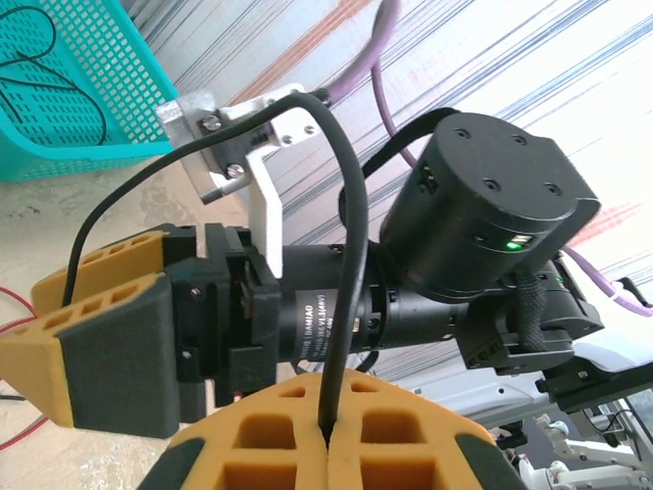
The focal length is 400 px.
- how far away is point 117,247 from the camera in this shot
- 19.3 cm
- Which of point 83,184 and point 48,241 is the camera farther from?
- point 83,184
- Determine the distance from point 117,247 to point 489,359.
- 19.4 cm
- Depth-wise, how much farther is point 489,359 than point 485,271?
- 5.1 cm
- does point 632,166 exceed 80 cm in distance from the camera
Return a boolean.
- false
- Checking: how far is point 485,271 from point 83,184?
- 49.9 cm
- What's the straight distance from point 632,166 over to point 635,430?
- 38.2 cm
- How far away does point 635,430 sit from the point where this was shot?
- 48.1 cm
